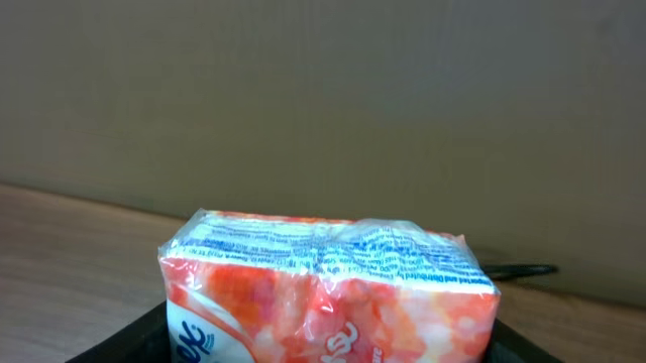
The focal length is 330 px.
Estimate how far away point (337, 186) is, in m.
0.280
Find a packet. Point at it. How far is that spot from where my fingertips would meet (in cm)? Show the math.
Where the fingertips would meet: pixel (319, 300), depth ≈ 9.5 cm
Packet: pixel (297, 290), depth ≈ 6.5 cm
Forward = object depth − fingertip depth = 6.5 − 9.5 = -3.0 cm
Right of the fingertips ≈ -0.4 cm
Down from the fingertips ≈ -1.3 cm
Distance = √(forward² + right² + down²) = √((-3.0)² + (-0.4)² + (-1.3)²) = 3.3 cm
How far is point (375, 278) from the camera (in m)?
0.064
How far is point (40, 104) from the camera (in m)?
0.322
